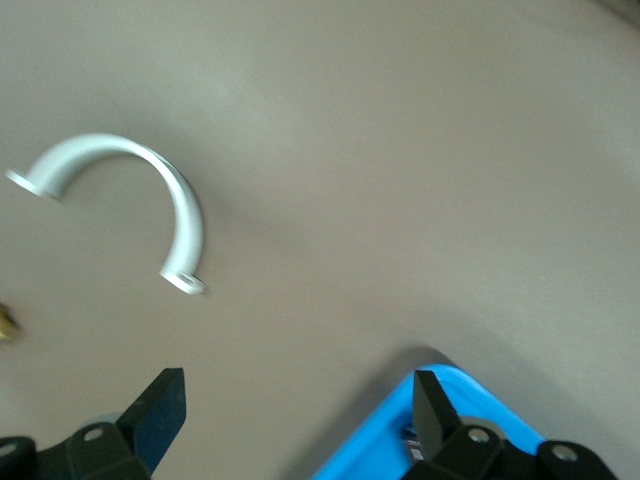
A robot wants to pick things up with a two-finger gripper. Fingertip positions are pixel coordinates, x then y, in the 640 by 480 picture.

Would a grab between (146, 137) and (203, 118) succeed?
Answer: No

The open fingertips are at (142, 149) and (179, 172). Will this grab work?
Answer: No

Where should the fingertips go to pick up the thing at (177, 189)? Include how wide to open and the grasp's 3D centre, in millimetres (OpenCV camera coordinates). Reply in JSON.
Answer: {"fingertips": [[146, 171], [162, 142]], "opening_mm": 31, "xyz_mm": [-158, -82, 361]}

